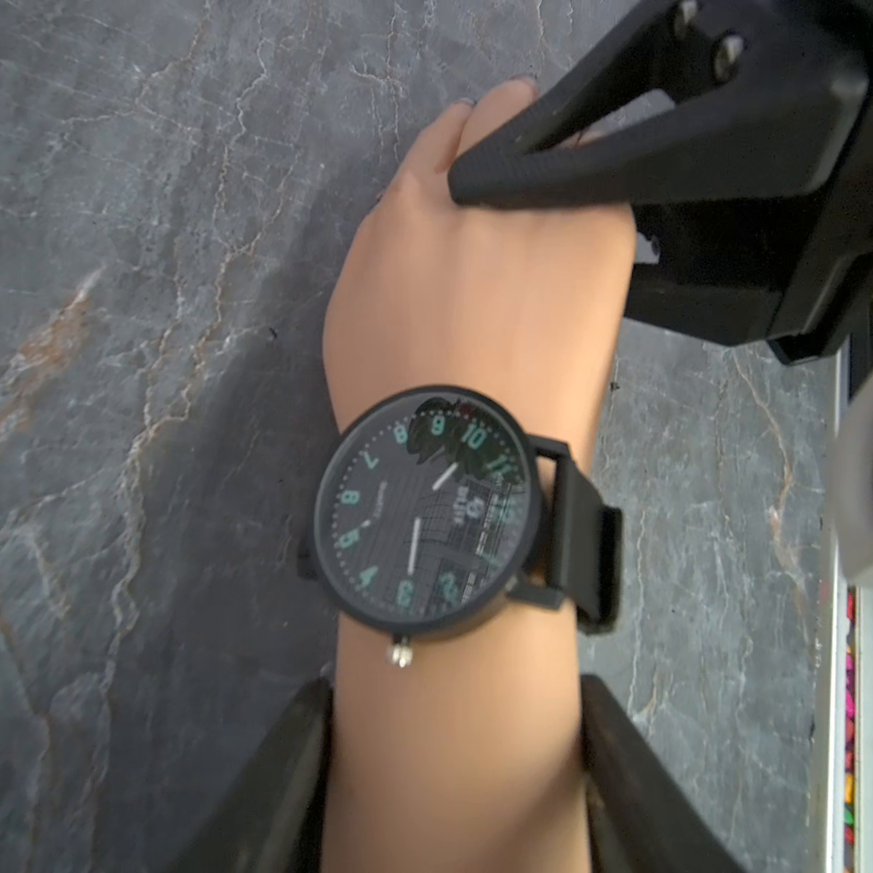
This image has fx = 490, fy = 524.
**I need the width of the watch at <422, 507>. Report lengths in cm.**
4.0cm

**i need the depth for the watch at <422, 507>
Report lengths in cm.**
9.0cm

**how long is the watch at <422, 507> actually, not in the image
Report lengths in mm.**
58mm

